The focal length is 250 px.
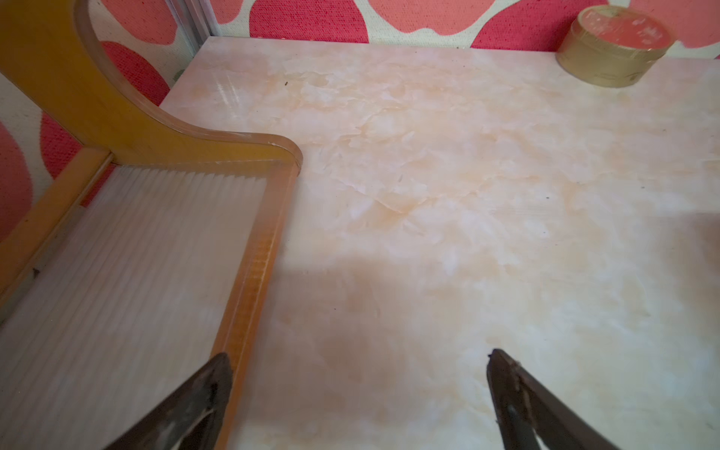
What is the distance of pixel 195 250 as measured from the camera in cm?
19.4

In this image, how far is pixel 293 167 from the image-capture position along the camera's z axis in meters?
0.20

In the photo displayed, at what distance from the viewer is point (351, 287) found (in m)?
0.18

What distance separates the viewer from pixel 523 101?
286 millimetres

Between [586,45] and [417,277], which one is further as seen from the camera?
[586,45]

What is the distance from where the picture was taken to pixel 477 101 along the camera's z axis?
28.7 centimetres

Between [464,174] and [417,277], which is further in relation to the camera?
[464,174]

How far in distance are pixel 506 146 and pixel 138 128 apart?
1.067ft

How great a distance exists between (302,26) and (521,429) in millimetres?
449

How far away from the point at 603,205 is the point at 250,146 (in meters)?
0.30

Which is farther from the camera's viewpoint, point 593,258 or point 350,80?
point 350,80

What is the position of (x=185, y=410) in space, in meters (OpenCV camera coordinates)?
(-0.047, 0.050, 0.070)

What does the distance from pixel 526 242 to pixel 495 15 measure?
0.31 m

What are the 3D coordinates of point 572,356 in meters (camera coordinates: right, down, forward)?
(0.138, 0.081, 0.160)

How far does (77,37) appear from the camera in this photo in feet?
0.47

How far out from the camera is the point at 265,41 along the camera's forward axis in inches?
13.85

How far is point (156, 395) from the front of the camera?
14.7cm

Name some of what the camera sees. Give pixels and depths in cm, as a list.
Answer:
- orange rack [253, 273]: 15.9 cm
- gold tin [611, 47]: 27.0 cm
